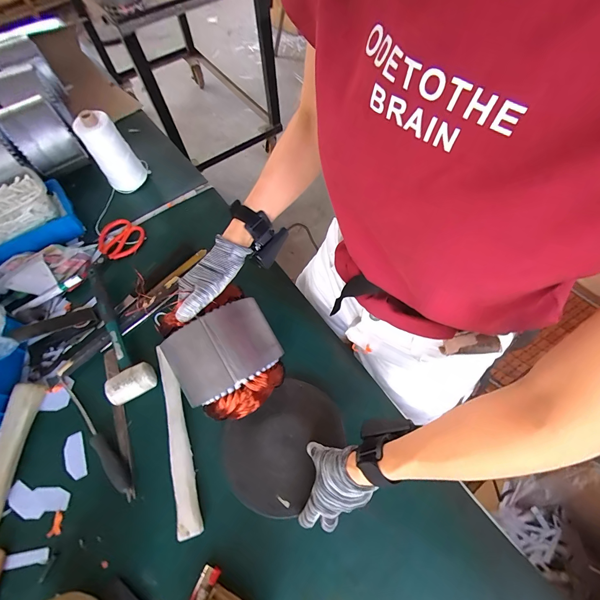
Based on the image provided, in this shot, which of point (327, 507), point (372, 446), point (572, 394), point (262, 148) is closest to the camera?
point (572, 394)

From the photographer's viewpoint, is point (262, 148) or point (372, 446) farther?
point (262, 148)

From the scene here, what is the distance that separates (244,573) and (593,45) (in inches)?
23.59

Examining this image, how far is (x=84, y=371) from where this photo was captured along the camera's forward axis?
0.550 meters

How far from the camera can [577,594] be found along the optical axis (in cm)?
80.2

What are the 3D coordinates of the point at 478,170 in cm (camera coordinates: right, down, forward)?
(9.8, -7.1, 16.7)

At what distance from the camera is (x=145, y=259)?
0.646 metres

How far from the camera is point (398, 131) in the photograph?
0.189 meters

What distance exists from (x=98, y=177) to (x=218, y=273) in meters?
0.591

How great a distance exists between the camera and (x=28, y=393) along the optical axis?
0.503 meters

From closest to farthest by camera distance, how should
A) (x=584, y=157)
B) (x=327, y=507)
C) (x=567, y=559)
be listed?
1. (x=584, y=157)
2. (x=327, y=507)
3. (x=567, y=559)

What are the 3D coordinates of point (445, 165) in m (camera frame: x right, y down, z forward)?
(0.086, -0.079, 0.178)

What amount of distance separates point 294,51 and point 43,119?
84.09 inches

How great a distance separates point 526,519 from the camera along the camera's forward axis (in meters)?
0.799

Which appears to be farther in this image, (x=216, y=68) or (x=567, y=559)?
(x=216, y=68)

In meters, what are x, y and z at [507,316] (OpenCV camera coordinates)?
(0.189, 0.015, 0.276)

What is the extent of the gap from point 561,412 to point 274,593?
43.2 centimetres

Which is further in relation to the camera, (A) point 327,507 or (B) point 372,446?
(A) point 327,507

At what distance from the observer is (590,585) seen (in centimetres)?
80.1

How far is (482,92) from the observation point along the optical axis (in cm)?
14.7

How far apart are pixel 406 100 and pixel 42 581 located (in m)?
0.694

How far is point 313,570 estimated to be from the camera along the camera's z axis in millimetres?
425

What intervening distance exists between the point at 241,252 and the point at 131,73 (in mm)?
2165
